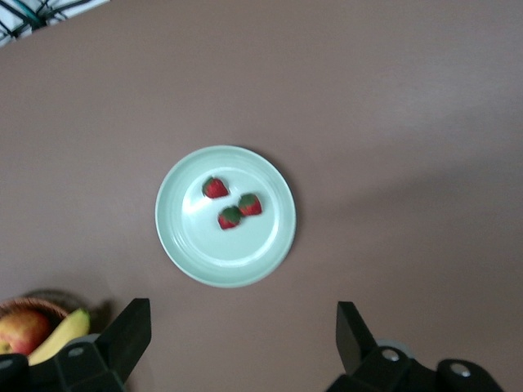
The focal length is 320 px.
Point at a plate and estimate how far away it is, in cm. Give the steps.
Pixel: (204, 249)
Opposite edges: (225, 145), (225, 287)
Size in the image = 287 − 145 = 142 px
Actual size ≈ 20.2 cm
Distance from the camera = focal length × actual size ÷ size in the image = 320 × 20.2 ÷ 142 = 45.5 cm
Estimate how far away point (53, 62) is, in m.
0.470
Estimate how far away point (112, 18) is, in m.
0.457
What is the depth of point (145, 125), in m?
0.466
